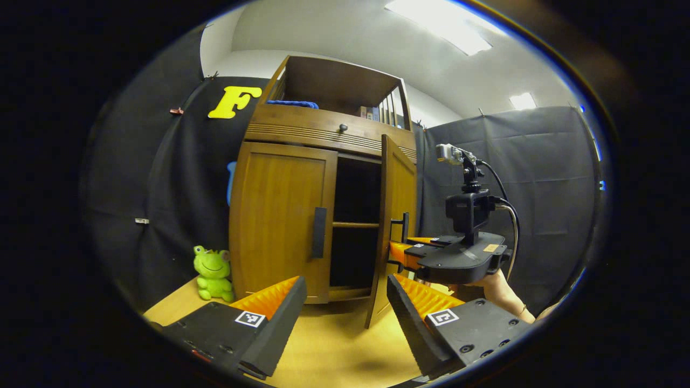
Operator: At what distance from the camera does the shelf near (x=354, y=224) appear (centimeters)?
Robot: about 48.8 centimeters
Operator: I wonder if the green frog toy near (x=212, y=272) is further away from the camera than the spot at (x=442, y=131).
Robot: no
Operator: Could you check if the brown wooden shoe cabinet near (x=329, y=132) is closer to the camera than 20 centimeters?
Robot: no
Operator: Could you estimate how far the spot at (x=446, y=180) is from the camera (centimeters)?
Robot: about 113.6 centimeters
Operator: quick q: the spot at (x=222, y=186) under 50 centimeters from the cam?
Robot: no
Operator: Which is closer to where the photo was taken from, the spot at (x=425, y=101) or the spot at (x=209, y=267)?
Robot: the spot at (x=209, y=267)
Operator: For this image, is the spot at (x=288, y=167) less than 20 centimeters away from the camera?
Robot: no
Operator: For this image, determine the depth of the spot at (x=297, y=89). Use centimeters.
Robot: about 79.6 centimeters
